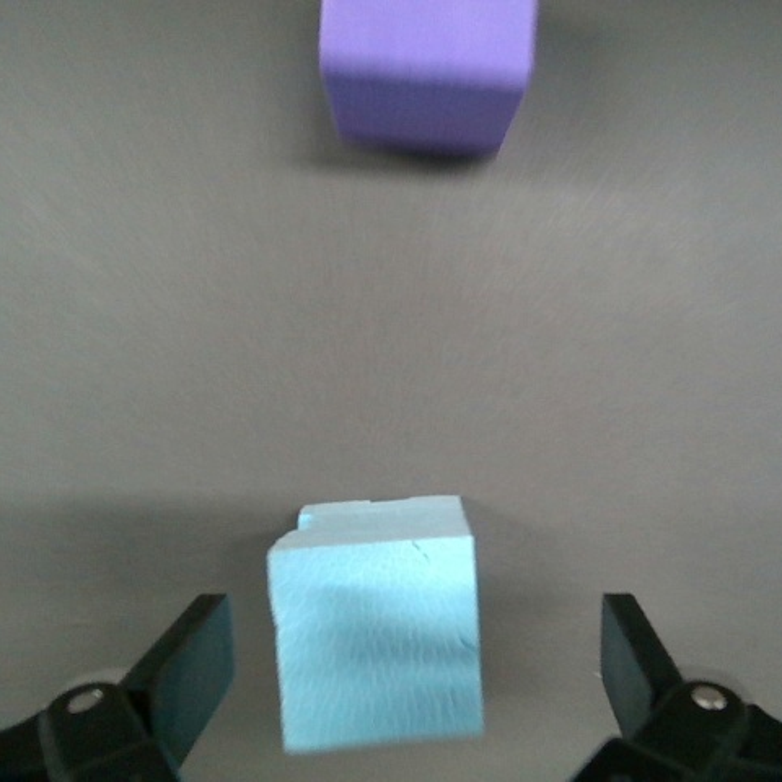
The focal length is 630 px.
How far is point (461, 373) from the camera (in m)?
0.258
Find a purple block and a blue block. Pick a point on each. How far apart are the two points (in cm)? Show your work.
Purple block: pixel (427, 69), depth ≈ 20.4 cm
Blue block: pixel (377, 639), depth ≈ 17.7 cm
Gap in the image plane ≈ 17.6 cm
Depth gap = 20.4 − 17.7 = 2.7 cm
Total distance = √(gap in the image plane² + depth gap²) = √(17.6² + 2.7²) = 17.8 cm
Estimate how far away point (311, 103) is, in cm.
25.1
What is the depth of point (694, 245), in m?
0.266
